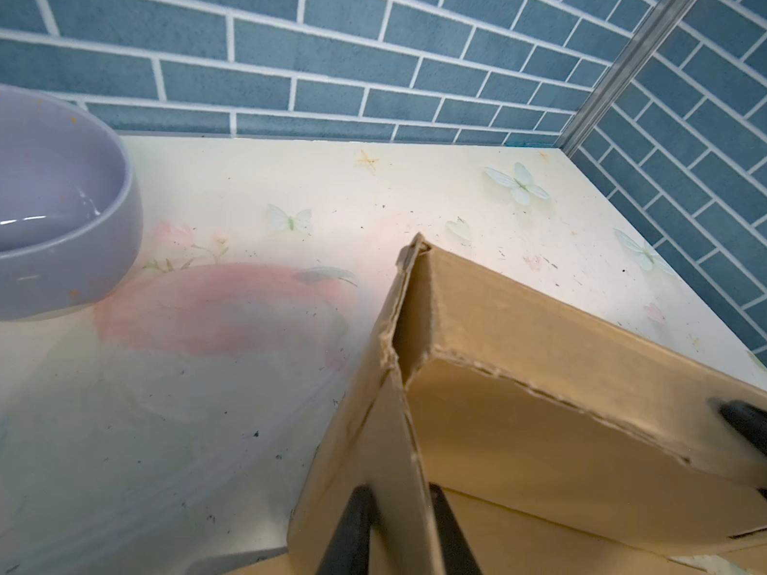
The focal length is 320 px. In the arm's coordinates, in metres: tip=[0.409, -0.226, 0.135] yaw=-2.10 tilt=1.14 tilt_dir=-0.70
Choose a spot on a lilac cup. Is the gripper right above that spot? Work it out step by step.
Lilac cup: pixel (40, 192)
Going straight down, the gripper lands at: (315, 538)
Offset right in the picture: about -0.205 m
Offset up in the picture: about 0.172 m
Picture right, in the arm's axes = (cos(yaw), sin(yaw)) = (cos(-2.10), sin(-2.10)) = (-0.505, -0.863)
Picture up, in the arm's axes = (-sin(yaw), cos(yaw)) = (0.863, -0.505)
Move = offset right * picture right + offset up * picture up = -0.205 * (-0.505, -0.863) + 0.172 * (0.863, -0.505) = (0.252, 0.090) m
New position = tip + move = (0.409, -0.226) + (0.252, 0.090) = (0.661, -0.136) m
Length of the move = sqrt(0.252^2 + 0.090^2) = 0.268 m
Lined up (within 0.02 m)? 0.268 >= 0.02, so no
